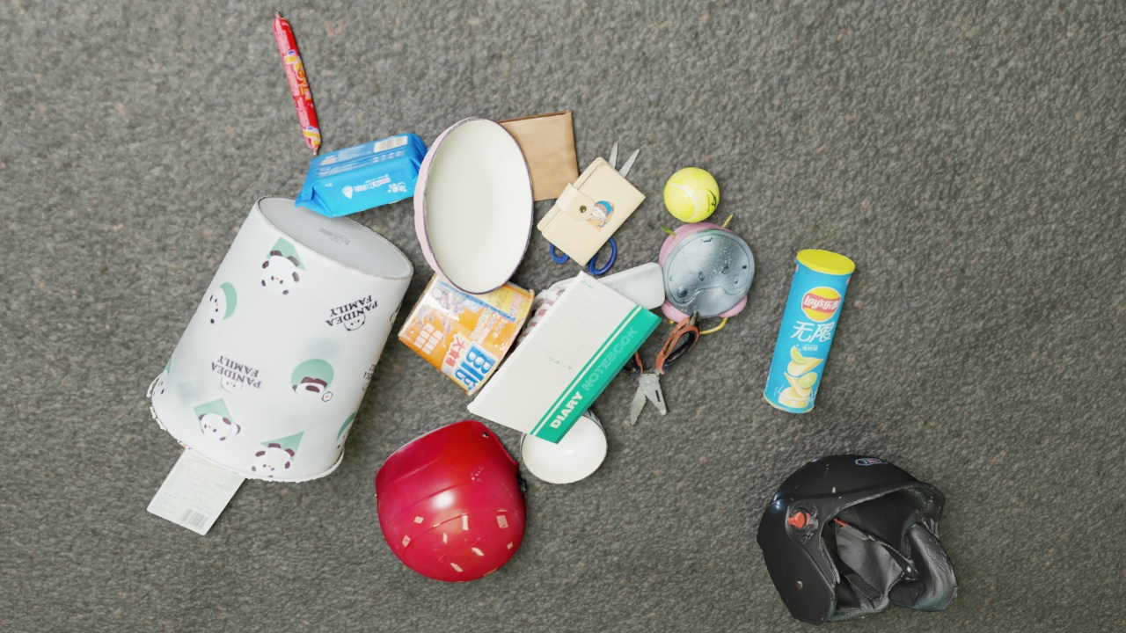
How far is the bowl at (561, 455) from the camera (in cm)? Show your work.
Edges: (524, 465), (605, 434)
True size across the line of sight ≈ 11.8 cm
Size in pixels = √((605 − 524)² + (465 − 434)²) = 87 px
Focal length ≈ 810 px
Depth = focal length × true size ÷ size in pixels = 810 × 11.8 ÷ 87 = 109.9 cm
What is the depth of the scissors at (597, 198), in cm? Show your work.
Edges: (639, 148), (550, 254)
True size across the line of sight ≈ 17.0 cm
Size in pixels = √((639 − 550)² + (254 − 148)²) = 138 px
Depth = focal length × true size ÷ size in pixels = 810 × 17.0 ÷ 138 = 99.8 cm
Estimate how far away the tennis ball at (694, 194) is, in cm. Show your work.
Edges: (663, 194), (720, 194)
True size across the line of sight ≈ 6.8 cm
Size in pixels = 720 − 663 = 57 px
Depth = focal length × true size ÷ size in pixels = 810 × 6.8 ÷ 57 = 96.6 cm
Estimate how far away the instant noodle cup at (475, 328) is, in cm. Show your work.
Edges: (532, 291), (467, 394)
True size across the line of sight ≈ 14.7 cm
Size in pixels = √((532 − 467)² + (394 − 291)²) = 122 px
Depth = focal length × true size ÷ size in pixels = 810 × 14.7 ÷ 122 = 97.6 cm
